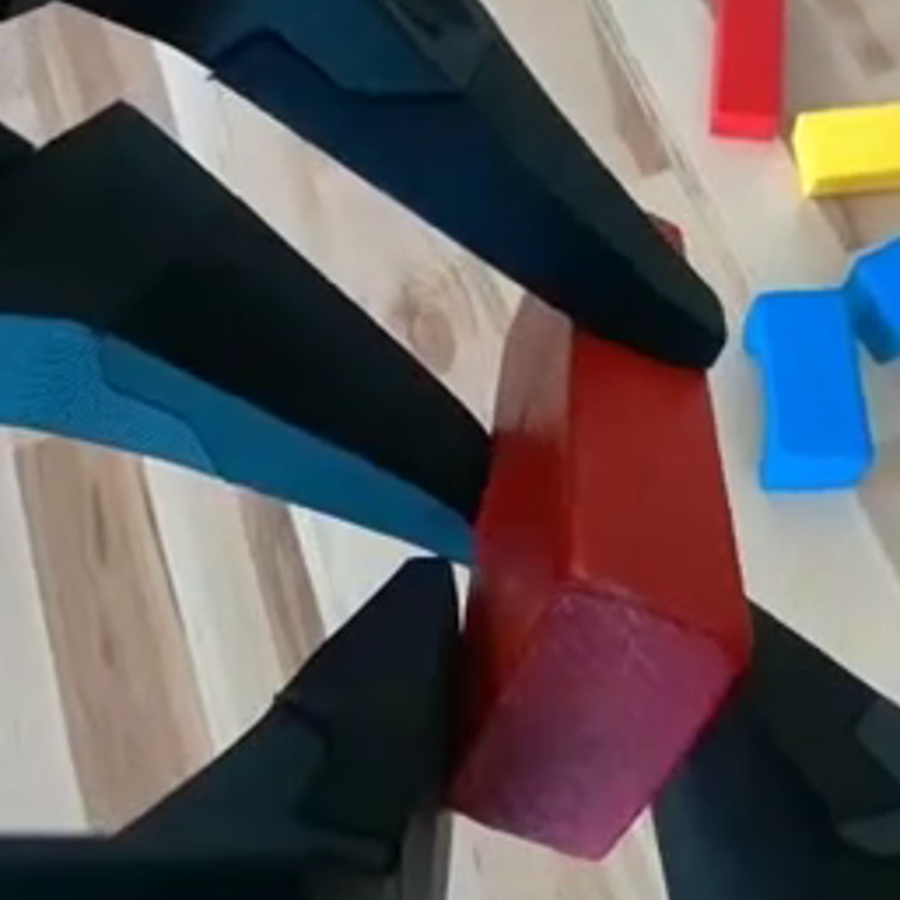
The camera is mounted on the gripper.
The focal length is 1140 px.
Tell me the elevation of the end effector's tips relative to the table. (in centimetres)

26.2

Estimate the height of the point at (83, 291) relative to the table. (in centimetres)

27.0

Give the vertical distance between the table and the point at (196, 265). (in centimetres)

26.0

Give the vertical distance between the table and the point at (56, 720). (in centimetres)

0.0

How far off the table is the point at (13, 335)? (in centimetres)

27.2

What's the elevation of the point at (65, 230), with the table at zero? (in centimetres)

26.8

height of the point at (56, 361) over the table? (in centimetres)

26.8

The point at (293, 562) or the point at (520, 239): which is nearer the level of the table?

point at (293, 562)

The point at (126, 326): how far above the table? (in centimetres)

26.8

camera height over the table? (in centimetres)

37.0

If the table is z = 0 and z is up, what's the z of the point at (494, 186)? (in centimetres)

27.8

